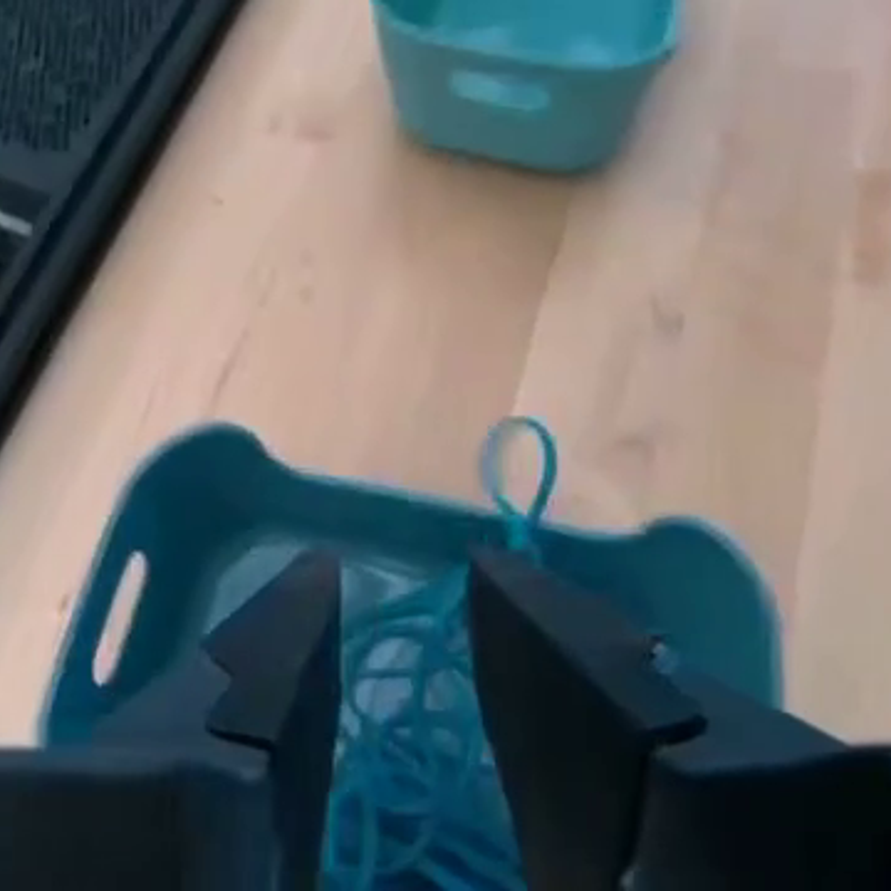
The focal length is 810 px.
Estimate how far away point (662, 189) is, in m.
0.291
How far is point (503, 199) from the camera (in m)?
0.295
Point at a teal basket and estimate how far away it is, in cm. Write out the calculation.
Pixel: (518, 73)
Endpoints: (392, 86), (647, 86)
Size in pixels = 647 - 392 = 255 px
True size ≈ 8.5 cm
Depth = focal length × true size / size in pixels = 810 × 8.5 / 255 = 27.0 cm
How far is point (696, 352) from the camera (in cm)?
26.5
